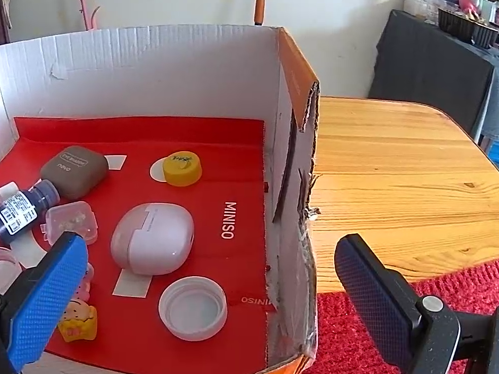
Looking at the pink case, how wide is it? Tell me briefly.
4.8 centimeters
If I'm looking through this camera, how far away is the pink case? Tell me briefly.
16.6 centimeters.
How far apart are the pink case at column 153, row 237 and the wooden table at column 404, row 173 in real space, point to point? Tell me briefly.
approx 23.4 centimeters
